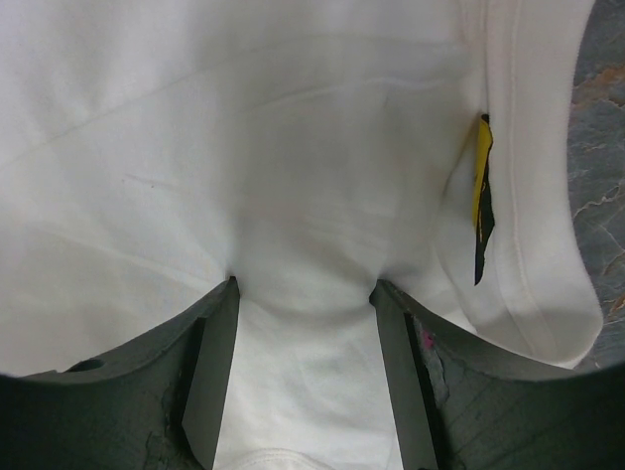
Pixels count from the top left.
Q: Roughly how far is the surface at (395, 441) from the surface at (463, 241) in the actual scene?
A: around 9.9 centimeters
Q: Is the surface at (395, 441) more in the foreground than the surface at (558, 189)? Return a boolean.
A: false
Q: distance camera the surface at (135, 109)
A: around 12.5 centimeters
